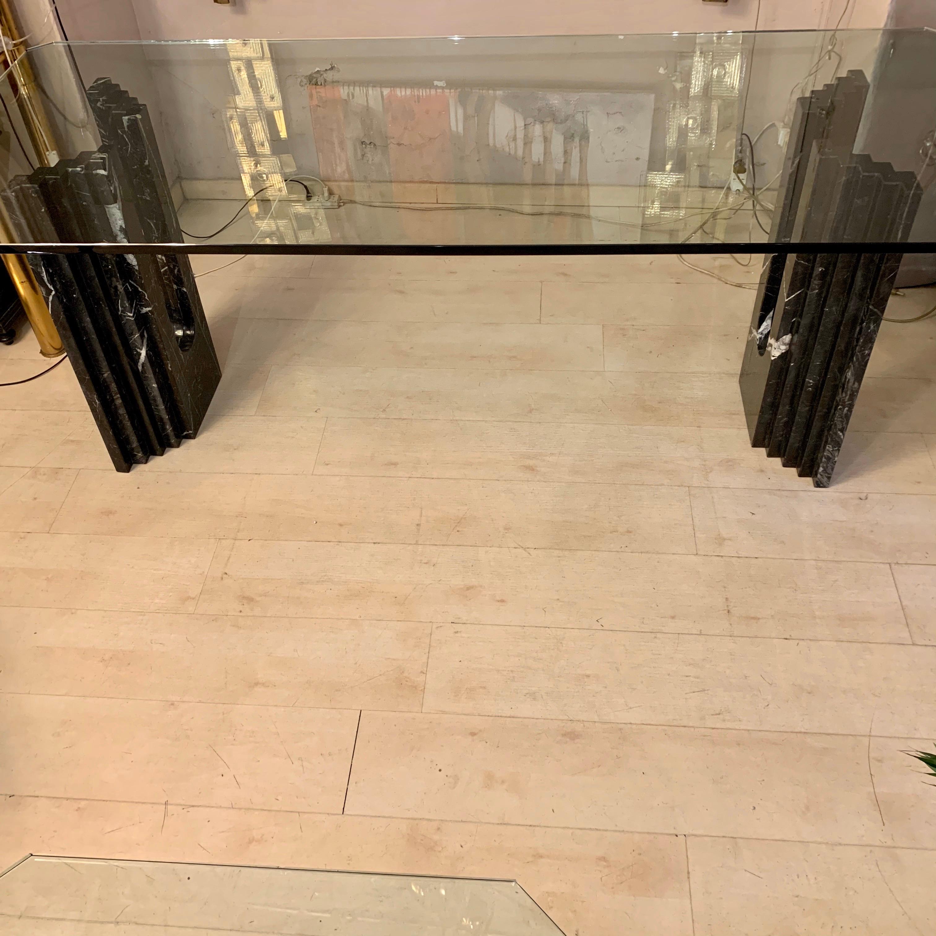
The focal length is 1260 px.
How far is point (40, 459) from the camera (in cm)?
302.7
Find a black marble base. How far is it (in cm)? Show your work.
Position in the image: (827, 321)
Endpoints: (782, 461), (881, 164)
Size in pixels = sqrt((881 - 782)^2 + (461 - 164)^2) = 313 px
Physical size: about 66.0 cm
Depth = focal length * physical size / size in pixels = 1260 * 66.0 / 313 = 265.7 cm
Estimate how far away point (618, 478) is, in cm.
289.7
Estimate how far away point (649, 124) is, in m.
2.68
